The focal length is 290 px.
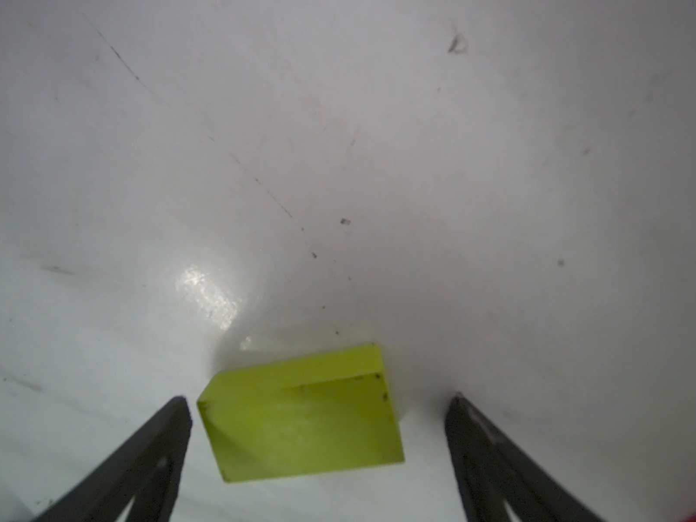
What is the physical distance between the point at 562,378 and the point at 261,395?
0.306ft

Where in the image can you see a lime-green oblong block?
[300,416]

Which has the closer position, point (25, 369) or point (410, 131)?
point (410, 131)

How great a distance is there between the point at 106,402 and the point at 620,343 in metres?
0.18

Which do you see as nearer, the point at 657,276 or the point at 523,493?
the point at 523,493

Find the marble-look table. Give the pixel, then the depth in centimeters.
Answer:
(316, 157), 8.4 centimeters

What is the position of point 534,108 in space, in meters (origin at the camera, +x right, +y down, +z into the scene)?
(0.048, -0.037, 0.081)

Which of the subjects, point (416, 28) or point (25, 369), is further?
point (25, 369)

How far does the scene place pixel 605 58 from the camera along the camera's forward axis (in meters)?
0.08

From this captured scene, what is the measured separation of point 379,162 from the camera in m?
0.08

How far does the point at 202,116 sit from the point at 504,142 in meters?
0.09

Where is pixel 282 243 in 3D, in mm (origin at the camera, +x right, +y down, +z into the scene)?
(-21, -5, 91)

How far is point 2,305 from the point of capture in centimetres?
9.8

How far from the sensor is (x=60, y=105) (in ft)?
0.26

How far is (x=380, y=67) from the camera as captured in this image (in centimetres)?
7.8

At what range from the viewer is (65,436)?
0.11 metres

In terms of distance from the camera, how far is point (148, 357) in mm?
102

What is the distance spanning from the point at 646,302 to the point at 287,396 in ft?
0.35

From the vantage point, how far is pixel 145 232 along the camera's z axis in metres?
0.09
